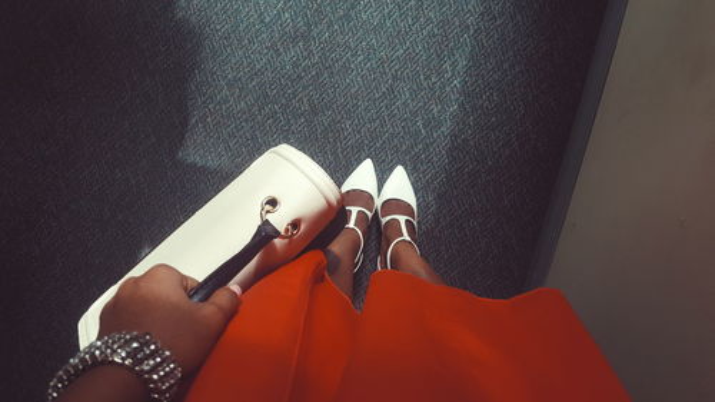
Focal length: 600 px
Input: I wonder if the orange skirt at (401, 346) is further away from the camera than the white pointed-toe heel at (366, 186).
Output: no
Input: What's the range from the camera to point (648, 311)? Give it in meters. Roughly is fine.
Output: 0.68 meters
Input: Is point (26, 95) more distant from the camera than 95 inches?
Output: no
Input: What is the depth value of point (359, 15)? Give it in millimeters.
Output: 1011 millimeters
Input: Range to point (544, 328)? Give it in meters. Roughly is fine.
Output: 0.67 meters
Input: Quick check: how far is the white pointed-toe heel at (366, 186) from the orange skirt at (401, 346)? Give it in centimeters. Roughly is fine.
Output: 44 centimeters
